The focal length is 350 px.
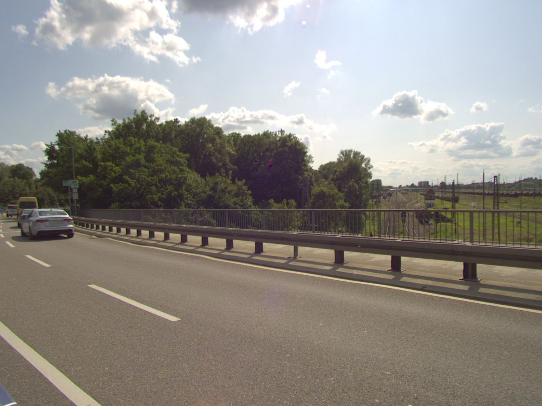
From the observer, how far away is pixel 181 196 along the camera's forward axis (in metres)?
38.6

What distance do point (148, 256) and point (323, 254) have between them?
527cm

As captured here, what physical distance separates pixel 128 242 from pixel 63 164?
38385 millimetres

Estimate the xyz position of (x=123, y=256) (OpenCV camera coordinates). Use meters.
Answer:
(-4.49, 1.60, 10.44)

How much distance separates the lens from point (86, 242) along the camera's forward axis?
15008 mm

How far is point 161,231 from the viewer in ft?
43.1

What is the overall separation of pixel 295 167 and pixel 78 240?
52376 millimetres

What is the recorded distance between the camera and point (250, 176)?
235 ft

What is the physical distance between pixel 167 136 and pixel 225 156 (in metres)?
10.9

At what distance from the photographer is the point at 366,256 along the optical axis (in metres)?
8.64

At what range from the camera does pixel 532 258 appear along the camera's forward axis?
5.52 meters

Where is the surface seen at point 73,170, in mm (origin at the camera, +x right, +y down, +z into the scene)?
(-25881, -4143, 44596)

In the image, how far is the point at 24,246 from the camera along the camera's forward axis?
539 inches

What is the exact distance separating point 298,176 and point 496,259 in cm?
6194

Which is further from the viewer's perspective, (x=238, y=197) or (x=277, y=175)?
(x=277, y=175)

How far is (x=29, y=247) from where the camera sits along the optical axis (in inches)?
521

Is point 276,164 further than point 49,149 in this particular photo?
Yes

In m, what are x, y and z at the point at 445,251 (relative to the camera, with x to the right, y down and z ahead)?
(3.11, 0.85, 6.34)

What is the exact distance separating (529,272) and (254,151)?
67421mm

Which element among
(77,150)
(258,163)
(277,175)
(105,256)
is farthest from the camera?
(258,163)

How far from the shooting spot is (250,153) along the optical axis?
71482 millimetres

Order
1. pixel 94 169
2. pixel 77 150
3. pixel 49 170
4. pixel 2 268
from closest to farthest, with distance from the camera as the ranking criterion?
pixel 2 268
pixel 94 169
pixel 77 150
pixel 49 170
